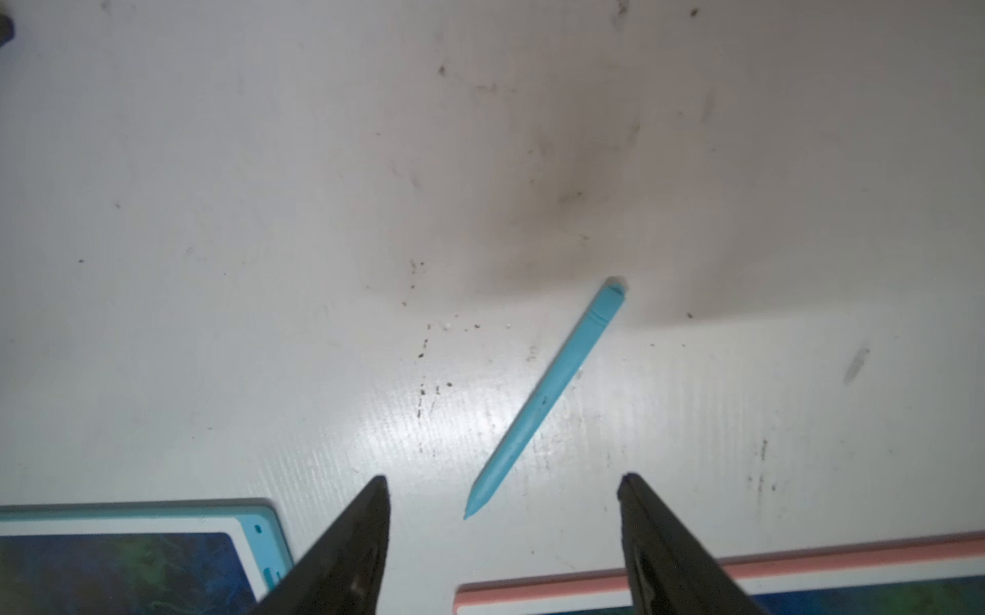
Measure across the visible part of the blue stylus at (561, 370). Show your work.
Actual span ≈ 11.7 cm
Edge pixels: (464, 517), (620, 283)
Span in pixels = √((620 - 464)² + (517 - 283)²) = 281 px
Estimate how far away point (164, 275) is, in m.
0.142
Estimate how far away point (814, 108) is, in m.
0.107
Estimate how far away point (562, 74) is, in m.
0.111
